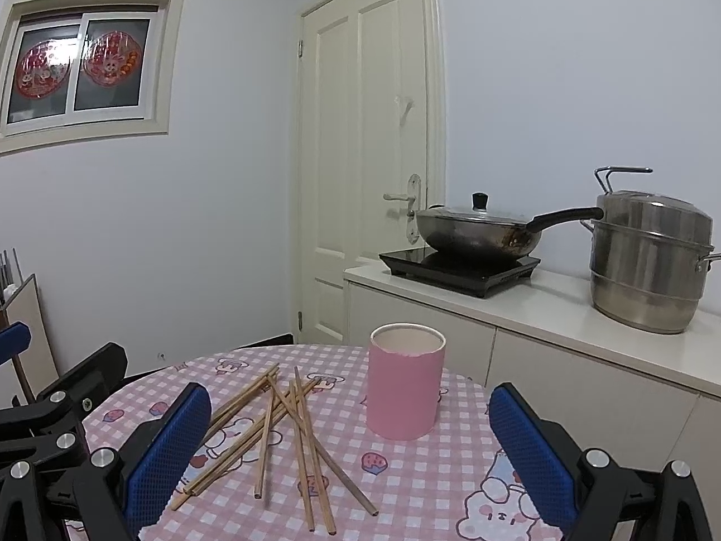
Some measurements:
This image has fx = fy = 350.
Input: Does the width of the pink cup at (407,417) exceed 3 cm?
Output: yes
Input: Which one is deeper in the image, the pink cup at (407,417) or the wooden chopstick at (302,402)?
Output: wooden chopstick
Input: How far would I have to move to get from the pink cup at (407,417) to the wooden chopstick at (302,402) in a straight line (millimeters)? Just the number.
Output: 137
